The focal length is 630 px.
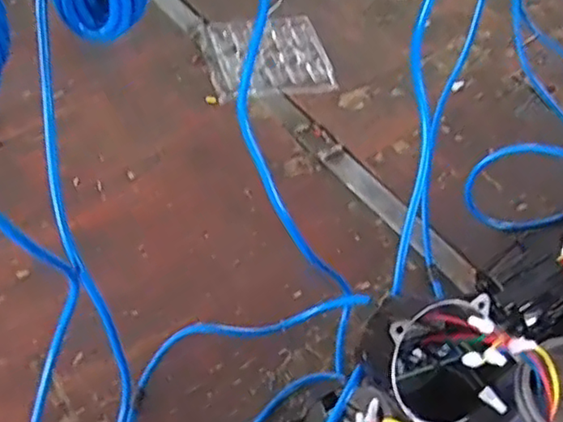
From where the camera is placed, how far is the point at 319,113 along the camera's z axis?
86.9 centimetres

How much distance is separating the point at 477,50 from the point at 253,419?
705mm

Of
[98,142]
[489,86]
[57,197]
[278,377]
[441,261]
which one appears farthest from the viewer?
[489,86]

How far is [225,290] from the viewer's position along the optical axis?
0.695 meters

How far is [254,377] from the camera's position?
24.98 inches

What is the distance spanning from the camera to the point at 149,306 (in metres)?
0.677

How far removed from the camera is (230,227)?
2.428 ft

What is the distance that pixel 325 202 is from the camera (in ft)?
2.573

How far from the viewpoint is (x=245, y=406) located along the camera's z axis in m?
0.621

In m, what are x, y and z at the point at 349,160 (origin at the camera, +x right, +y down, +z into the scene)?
(0.089, -0.066, 0.827)

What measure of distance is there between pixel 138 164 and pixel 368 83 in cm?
35.7

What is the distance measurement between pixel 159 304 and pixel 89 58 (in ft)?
1.371

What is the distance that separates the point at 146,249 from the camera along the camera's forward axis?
0.716 meters

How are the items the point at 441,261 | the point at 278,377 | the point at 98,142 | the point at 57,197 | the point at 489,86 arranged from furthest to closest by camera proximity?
the point at 489,86, the point at 98,142, the point at 441,261, the point at 278,377, the point at 57,197

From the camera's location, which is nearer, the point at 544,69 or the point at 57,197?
the point at 57,197

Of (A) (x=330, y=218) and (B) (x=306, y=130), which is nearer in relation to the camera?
(A) (x=330, y=218)

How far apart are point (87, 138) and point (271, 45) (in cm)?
30.1

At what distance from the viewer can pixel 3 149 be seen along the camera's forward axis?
80.2cm

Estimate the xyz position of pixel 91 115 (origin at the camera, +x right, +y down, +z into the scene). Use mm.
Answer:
(-259, -130, 851)

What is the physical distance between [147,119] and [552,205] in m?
0.551

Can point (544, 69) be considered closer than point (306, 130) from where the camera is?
No

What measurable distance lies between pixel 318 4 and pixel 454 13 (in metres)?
0.240

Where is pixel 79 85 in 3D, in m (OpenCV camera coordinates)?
(-0.281, -0.175, 0.871)
